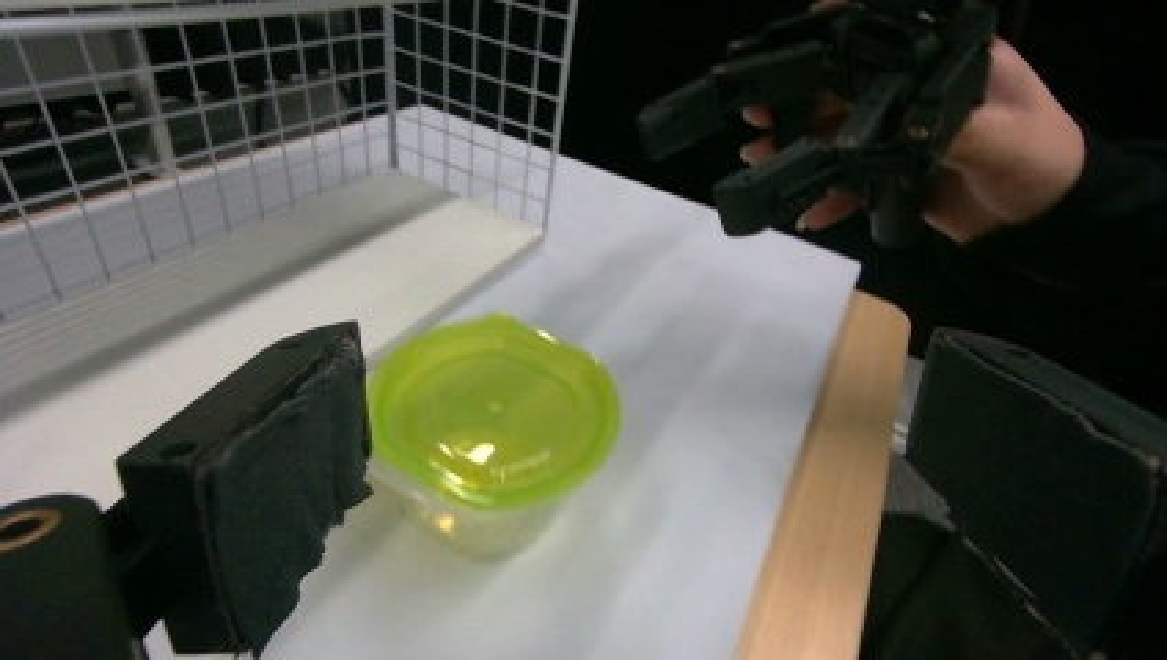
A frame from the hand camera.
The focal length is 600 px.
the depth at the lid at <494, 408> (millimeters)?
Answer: The camera is 256 millimeters from the lid at <494, 408>.
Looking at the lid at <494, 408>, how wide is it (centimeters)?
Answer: My estimate is 10.0 centimeters.
